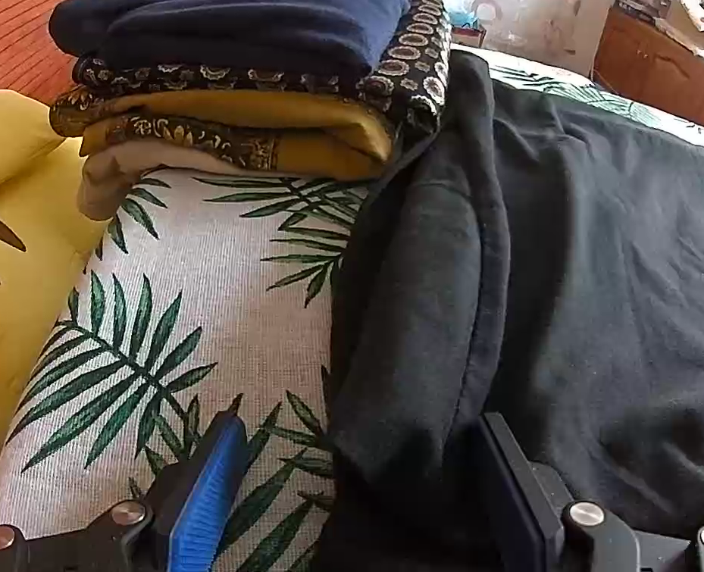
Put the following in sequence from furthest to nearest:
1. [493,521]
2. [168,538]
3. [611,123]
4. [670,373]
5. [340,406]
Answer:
[611,123]
[670,373]
[340,406]
[493,521]
[168,538]

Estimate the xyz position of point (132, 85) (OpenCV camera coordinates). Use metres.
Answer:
(-0.101, -0.093, 0.186)

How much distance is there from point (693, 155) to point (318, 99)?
0.999ft

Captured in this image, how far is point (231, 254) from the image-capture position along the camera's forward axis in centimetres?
16.7

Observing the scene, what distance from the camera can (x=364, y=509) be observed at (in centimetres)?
10.8

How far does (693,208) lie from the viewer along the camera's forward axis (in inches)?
9.22

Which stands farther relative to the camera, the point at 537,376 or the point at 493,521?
the point at 537,376

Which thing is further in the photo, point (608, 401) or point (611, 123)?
point (611, 123)

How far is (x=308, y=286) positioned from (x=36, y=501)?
113 mm

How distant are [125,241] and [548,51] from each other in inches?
88.50

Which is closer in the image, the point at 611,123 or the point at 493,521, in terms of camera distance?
the point at 493,521

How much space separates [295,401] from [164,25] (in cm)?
16.6

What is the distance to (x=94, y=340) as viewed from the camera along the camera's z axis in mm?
136

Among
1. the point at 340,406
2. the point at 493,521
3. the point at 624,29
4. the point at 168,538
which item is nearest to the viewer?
the point at 168,538

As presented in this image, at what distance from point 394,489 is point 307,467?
0.086 feet

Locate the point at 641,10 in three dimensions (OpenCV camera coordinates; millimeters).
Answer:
(1275, -1247, 1524)

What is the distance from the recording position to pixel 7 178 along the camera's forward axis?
0.320 m

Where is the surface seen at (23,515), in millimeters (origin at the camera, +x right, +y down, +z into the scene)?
(-92, 63, 95)

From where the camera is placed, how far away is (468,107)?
0.697 ft

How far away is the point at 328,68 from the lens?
0.569 feet

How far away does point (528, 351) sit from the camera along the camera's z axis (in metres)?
0.138

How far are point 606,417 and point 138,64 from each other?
0.767 ft

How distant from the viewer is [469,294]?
0.454ft
